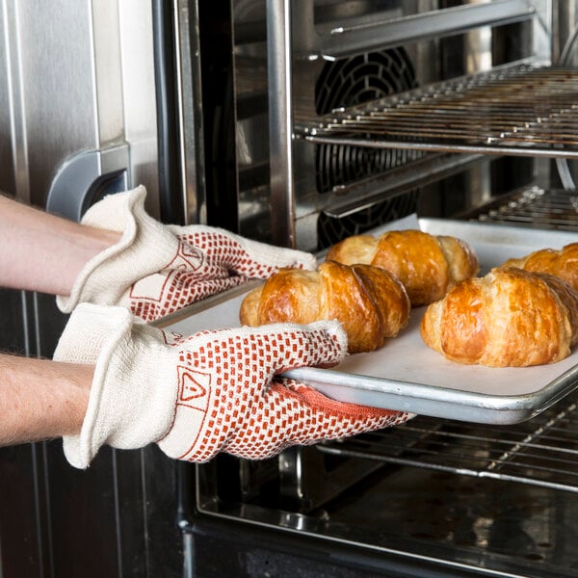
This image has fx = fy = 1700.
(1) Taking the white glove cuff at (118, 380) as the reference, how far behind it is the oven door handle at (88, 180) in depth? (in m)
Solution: 0.27m
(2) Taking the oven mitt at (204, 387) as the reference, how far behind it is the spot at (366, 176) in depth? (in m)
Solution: 0.45m
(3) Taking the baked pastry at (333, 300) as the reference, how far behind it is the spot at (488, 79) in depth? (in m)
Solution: 0.54m
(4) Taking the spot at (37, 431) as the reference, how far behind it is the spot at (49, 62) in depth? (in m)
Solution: 0.26m
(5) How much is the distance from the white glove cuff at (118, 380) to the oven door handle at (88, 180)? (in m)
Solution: 0.32m
